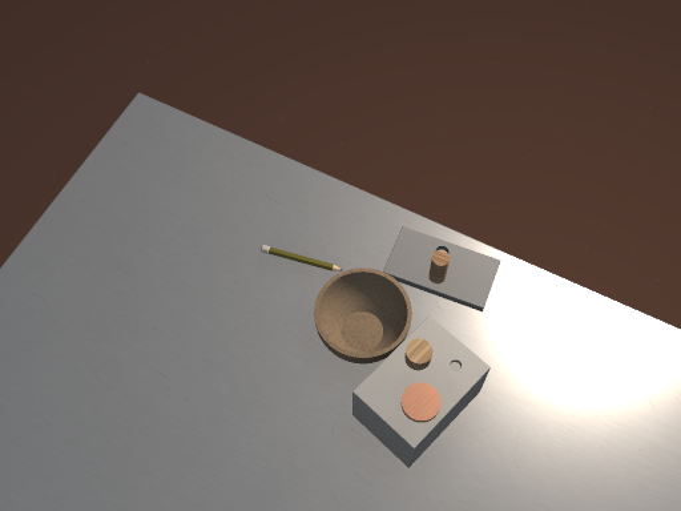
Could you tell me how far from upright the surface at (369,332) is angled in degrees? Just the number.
90

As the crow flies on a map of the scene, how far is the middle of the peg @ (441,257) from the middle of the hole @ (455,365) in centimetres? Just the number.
12.0

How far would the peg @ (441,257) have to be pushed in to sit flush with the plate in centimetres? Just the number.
4.1

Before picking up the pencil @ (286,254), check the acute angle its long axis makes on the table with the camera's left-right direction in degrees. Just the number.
17

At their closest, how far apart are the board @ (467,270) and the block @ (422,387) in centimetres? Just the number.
5.4

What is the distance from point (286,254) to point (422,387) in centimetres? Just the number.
22.4

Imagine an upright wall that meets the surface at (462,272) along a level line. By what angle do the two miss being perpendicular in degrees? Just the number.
0

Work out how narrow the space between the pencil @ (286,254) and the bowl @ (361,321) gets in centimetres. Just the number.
3.4

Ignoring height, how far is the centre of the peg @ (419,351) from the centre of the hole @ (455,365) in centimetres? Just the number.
3.5

